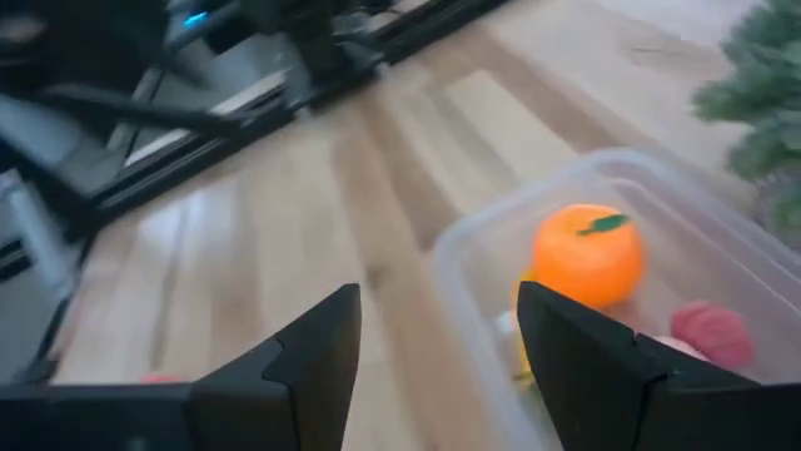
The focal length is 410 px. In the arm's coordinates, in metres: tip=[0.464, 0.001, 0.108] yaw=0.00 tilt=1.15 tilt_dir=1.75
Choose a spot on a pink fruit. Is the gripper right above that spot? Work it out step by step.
Pink fruit: at (707, 326)
Where the gripper would land: (516, 433)
Error right in the image ≈ 0.089 m
Error up in the image ≈ 0.025 m
Image right, in the arm's axes = (cos(yaw), sin(yaw)) = (cos(0.00), sin(0.00)) = (1.000, 0.000)
Image up, in the arm's axes = (-sin(yaw), cos(yaw)) = (0.000, 1.000)
Move = error right · image right + error up · image up = 0.089 · (1.000, 0.000) + 0.025 · (0.000, 1.000) = (0.089, 0.025) m
Target = tip + move = (0.464, 0.001) + (0.089, 0.025) = (0.553, 0.026) m
Distance to move = √(0.089² + 0.025²) = 0.092 m
Lined up (within 0.02 m)? 0.092 ≥ 0.02, so no
